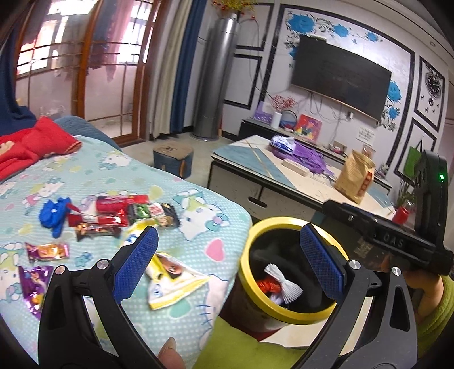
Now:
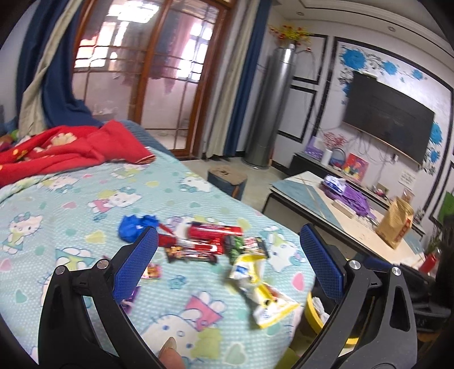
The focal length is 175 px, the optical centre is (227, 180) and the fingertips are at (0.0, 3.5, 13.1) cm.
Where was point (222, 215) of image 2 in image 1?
[135, 186]
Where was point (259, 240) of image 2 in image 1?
[167, 206]
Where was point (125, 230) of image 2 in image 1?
[42, 215]
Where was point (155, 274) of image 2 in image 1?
[64, 253]
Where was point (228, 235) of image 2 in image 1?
[131, 204]
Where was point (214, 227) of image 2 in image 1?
[118, 198]
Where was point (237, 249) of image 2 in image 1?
[141, 219]
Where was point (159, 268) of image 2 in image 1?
[67, 247]
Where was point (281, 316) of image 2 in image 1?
[182, 294]
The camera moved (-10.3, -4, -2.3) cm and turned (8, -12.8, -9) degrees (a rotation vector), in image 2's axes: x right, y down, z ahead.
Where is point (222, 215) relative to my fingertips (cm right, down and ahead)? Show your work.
Same point in image 1: (135, 186)
Lens distortion: too large to triangulate
Estimated depth ≈ 37.3 cm
Right of the camera = (x - centre x) * depth / focal length = (222 - 227) * 37.3 / 175 = -1.1 cm
Down from the camera = (y - centre y) * depth / focal length = (215 - 180) * 37.3 / 175 = 7.5 cm
Offset = (right, down, depth) - fingertips = (-1.1, 7.5, 37.3) - (0.0, 3.5, 13.1) = (-1.1, 4.0, 24.2) cm
Would closing now pinch that exact spot? no
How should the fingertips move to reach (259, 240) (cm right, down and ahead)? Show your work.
Same point in image 1: (167, 206)
Lens distortion: too large to triangulate
Estimated depth ≈ 30.1 cm
Right of the camera ≈ 5.9 cm
Down from the camera ≈ 10.8 cm
Offset = (right, down, depth) - fingertips = (5.9, 10.8, 30.1) - (0.0, 3.5, 13.1) = (5.9, 7.3, 17.0) cm
Would closing now pinch that exact spot? no
